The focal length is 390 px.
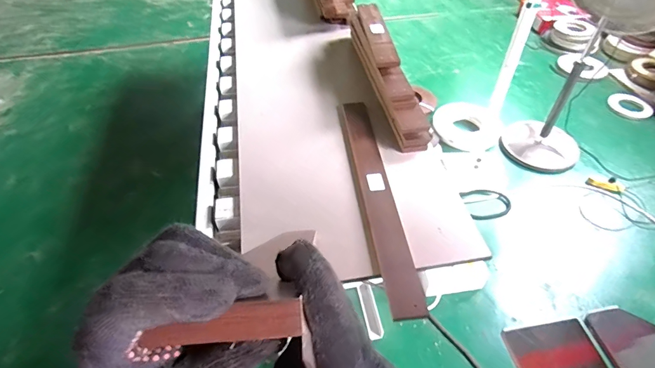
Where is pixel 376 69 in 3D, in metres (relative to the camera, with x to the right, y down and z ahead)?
(0.163, -0.380, 1.291)

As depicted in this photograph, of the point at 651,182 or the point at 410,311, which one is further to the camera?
the point at 651,182

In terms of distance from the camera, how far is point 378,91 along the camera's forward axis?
128.5 centimetres

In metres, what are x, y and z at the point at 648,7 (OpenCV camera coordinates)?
(1.273, -0.702, 1.546)

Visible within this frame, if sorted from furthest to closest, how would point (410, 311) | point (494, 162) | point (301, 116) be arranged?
point (494, 162), point (301, 116), point (410, 311)

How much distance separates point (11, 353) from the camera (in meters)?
1.543

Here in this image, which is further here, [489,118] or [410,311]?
[489,118]

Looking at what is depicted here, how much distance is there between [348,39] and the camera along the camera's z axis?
176.8cm

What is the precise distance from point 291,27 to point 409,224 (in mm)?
1237

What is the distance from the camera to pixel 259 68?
5.047 ft

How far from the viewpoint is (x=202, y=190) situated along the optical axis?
1131 millimetres

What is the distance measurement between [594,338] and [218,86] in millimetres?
1395

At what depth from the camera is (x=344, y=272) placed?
35.73 inches

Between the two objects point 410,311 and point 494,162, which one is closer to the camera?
point 410,311

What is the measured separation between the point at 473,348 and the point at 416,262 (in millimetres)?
897

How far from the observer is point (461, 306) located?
1.680 meters

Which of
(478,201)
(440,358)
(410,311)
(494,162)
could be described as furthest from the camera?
(494,162)

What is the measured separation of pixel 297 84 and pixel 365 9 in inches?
15.35

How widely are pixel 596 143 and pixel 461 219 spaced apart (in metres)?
1.883

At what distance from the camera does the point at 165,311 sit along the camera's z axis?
17.3 centimetres

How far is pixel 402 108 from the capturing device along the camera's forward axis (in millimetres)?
1186

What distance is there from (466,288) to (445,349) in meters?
0.294

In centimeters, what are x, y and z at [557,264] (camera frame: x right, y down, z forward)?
(122.6, 43.1, 207.5)
